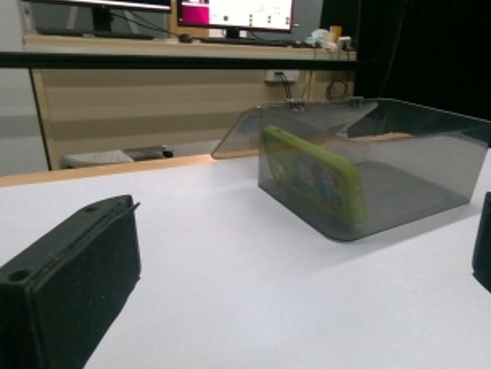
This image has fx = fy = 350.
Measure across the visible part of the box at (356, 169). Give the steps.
Real size ≈ 25.8 cm
Opposite edges: (259, 169), (480, 169)
Apparent size = 480 - 259 = 221 px
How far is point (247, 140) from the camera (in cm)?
49.0
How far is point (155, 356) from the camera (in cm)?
20.1
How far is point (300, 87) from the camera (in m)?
1.749
